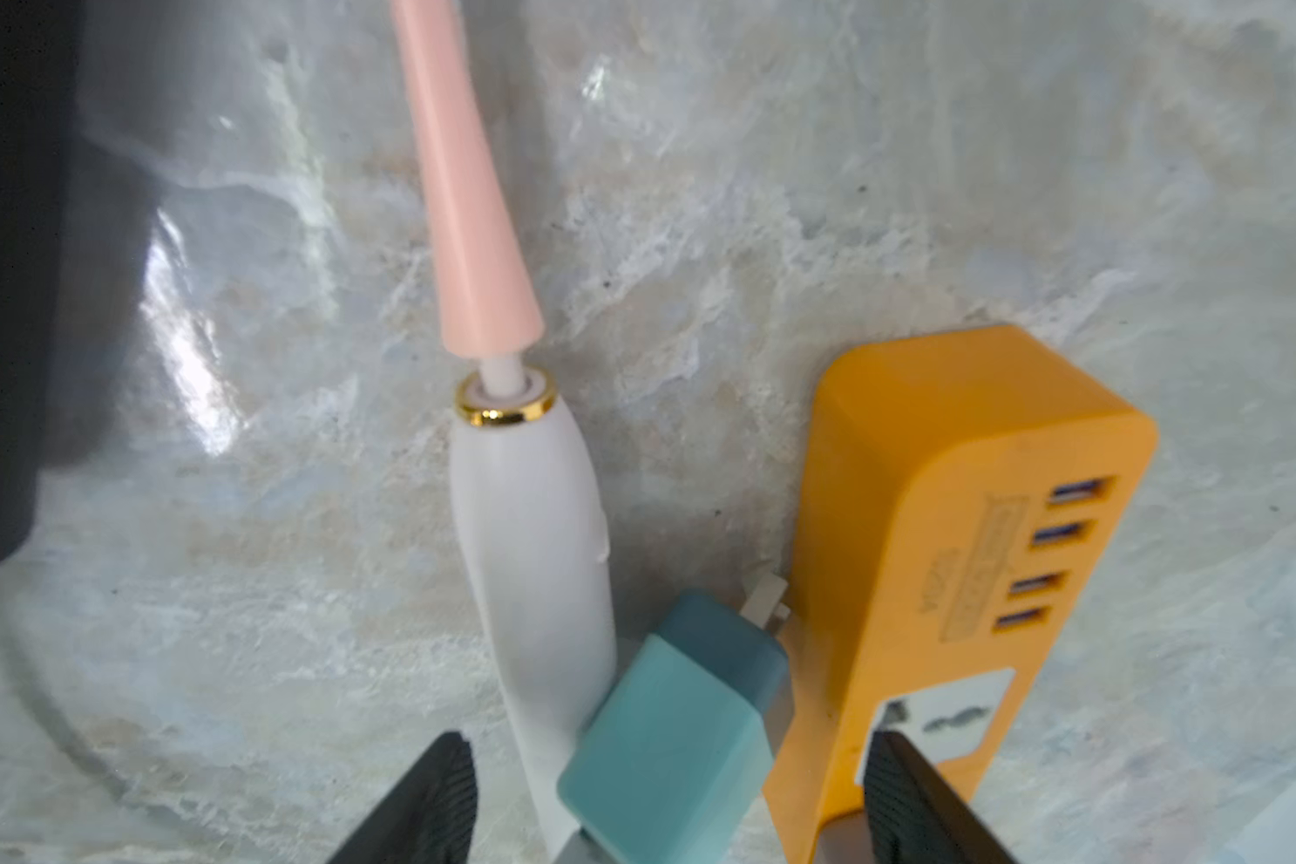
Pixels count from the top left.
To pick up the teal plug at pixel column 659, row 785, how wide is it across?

~34 mm

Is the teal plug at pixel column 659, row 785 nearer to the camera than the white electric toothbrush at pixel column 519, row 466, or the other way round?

The white electric toothbrush

